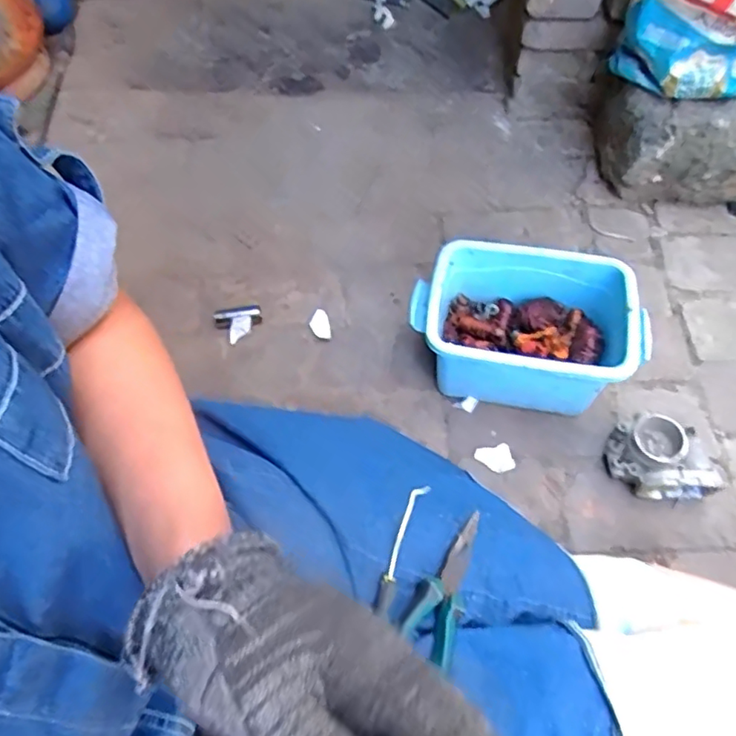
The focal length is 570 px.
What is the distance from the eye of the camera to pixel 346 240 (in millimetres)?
1016

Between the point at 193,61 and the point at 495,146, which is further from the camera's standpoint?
the point at 193,61

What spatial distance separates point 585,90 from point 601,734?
1041 mm

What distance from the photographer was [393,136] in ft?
3.758

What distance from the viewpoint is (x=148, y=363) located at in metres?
0.332

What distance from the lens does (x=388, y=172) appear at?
1106mm

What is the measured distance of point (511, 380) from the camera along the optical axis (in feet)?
2.469

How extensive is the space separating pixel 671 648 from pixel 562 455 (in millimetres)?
313

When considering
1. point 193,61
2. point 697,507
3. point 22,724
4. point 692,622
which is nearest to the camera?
point 22,724

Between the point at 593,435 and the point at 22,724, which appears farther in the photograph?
the point at 593,435

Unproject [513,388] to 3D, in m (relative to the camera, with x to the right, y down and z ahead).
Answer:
(0.198, 0.028, 0.779)

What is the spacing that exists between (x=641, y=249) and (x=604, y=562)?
0.584m

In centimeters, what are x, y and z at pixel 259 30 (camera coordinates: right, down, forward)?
(-25.4, -78.9, 133.6)

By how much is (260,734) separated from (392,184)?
3.407ft

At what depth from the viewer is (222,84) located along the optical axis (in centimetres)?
119.7

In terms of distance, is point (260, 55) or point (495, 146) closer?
point (495, 146)

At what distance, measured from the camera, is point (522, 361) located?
2.332 ft

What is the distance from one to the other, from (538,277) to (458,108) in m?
0.532

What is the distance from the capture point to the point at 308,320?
960 mm

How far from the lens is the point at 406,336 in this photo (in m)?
0.917

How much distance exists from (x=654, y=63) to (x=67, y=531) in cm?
98.7

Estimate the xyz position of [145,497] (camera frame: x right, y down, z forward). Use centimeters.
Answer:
(-9.9, 5.7, 25.4)

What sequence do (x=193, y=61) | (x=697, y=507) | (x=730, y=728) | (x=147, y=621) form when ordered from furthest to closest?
(x=193, y=61)
(x=697, y=507)
(x=730, y=728)
(x=147, y=621)
